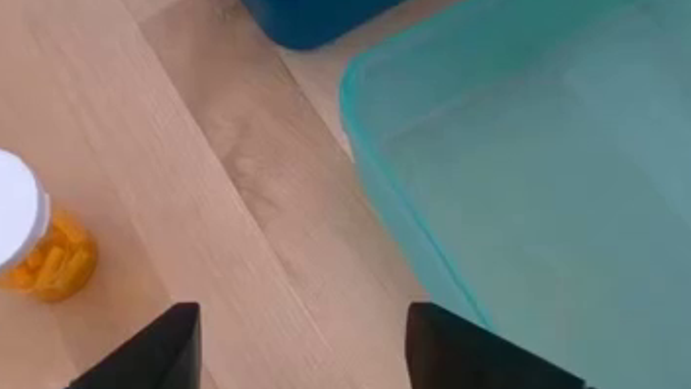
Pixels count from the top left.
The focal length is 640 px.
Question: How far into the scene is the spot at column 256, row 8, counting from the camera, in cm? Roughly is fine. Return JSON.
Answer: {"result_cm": 27}

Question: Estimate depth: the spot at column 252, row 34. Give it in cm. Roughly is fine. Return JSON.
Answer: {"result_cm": 28}

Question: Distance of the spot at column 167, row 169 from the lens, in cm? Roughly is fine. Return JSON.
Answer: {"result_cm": 26}

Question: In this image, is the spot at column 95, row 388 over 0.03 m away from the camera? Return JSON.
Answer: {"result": true}

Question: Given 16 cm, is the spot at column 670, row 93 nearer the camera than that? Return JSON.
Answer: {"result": false}

